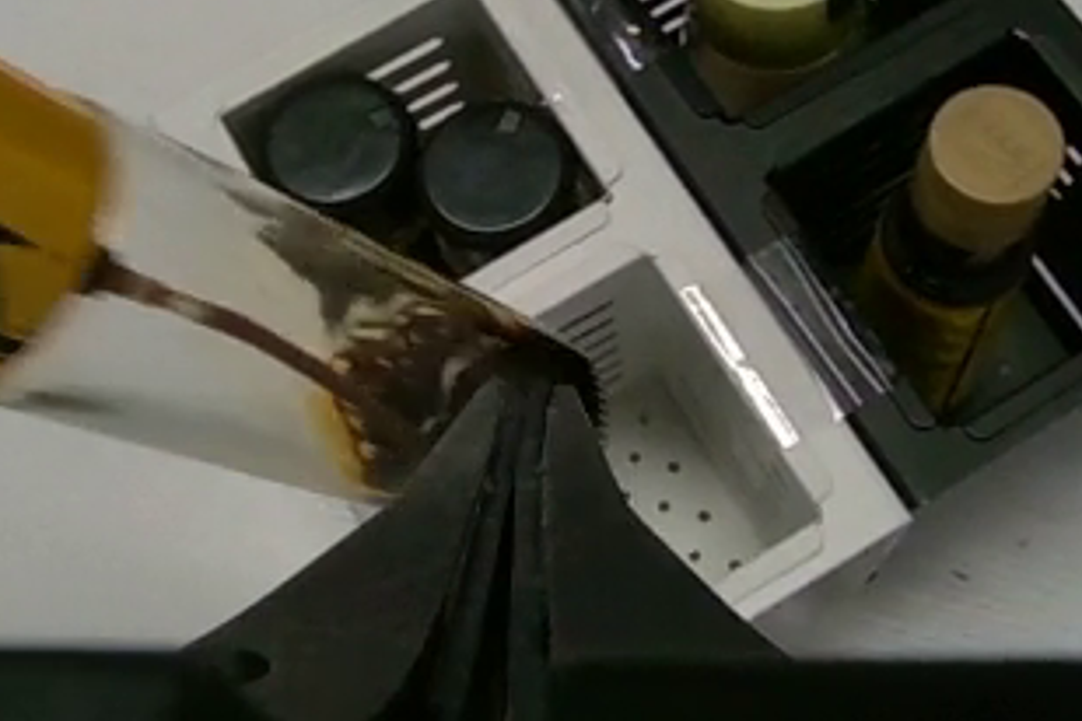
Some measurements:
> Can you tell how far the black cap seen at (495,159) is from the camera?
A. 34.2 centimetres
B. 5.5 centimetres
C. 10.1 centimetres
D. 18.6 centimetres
A.
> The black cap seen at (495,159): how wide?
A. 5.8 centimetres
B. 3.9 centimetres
B.
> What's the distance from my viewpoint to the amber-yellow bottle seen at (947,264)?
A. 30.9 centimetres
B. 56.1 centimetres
A.
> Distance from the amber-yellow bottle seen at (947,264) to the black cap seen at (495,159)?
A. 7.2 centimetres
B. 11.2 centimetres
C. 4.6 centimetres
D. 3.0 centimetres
B.
